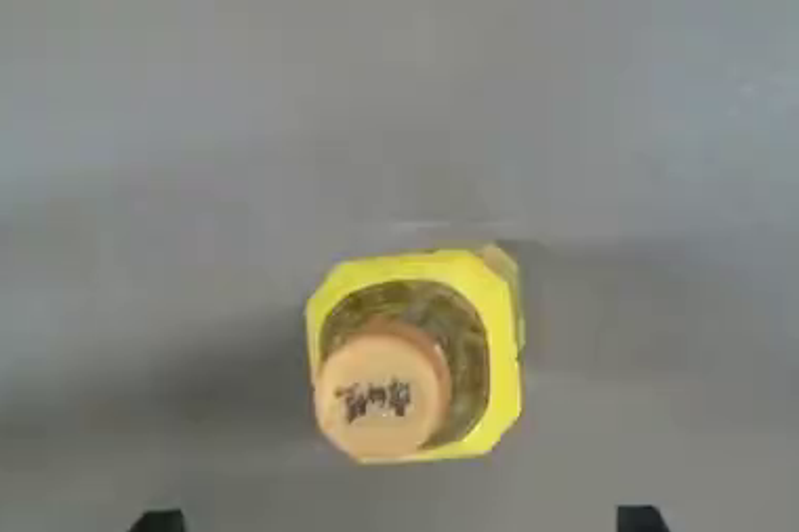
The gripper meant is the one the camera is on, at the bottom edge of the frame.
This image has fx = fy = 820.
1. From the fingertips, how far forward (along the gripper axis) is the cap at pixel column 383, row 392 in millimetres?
30
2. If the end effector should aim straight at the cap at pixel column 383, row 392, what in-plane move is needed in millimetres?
7 left, then 16 up
